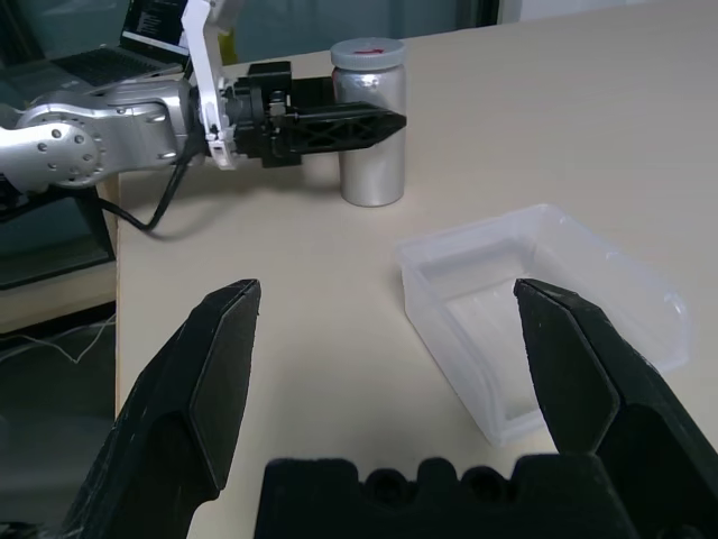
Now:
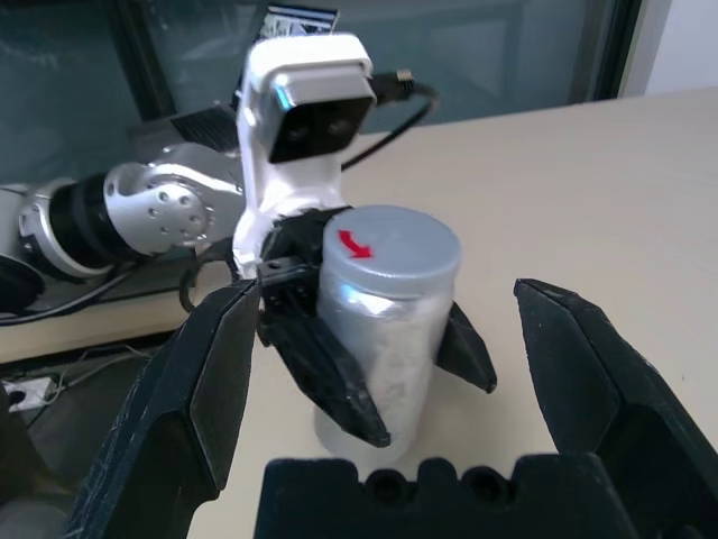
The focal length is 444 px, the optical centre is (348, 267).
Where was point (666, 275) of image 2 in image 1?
[562, 129]
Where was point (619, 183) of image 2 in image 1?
[514, 78]
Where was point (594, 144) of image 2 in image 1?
[488, 56]
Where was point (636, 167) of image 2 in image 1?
[525, 68]
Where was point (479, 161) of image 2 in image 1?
hidden
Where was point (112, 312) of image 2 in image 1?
[0, 302]
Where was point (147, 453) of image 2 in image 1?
on the gripper
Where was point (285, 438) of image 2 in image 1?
[265, 264]
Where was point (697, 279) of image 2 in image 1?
[585, 129]
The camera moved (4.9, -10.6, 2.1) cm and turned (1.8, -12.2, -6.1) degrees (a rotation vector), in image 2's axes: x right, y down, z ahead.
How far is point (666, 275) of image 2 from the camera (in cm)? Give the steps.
In image 1: (562, 129)
Lens distortion: small
Corrected for the turn = (562, 129) rotated by (-1.8, 12.2, 6.1) degrees = (707, 157)
Parallax in y = 157 - 275 = -118 px
Pixels from centre = 157 - 267 = -110 px
Depth = (focal length * move down - pixels from centre * move ahead) / parallax = (444 * (-10.6) - (-110) * 2.1) / (-118) = (-4706.4 - (-231)) / (-118) = -4475.4 / (-118) = 37.9 cm
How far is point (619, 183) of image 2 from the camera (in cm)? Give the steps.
In image 1: (514, 78)
Lens distortion: small
Corrected for the turn = (514, 78) rotated by (-1.8, 12.2, 6.1) degrees = (651, 99)
Parallax in y = 99 - 183 = -84 px
Pixels from centre = 99 - 267 = -168 px
Depth = (focal length * move down - pixels from centre * move ahead) / parallax = (444 * (-10.6) - (-168) * 2.1) / (-84) = (-4706.4 - (-352.8)) / (-84) = -4353.6 / (-84) = 51.8 cm
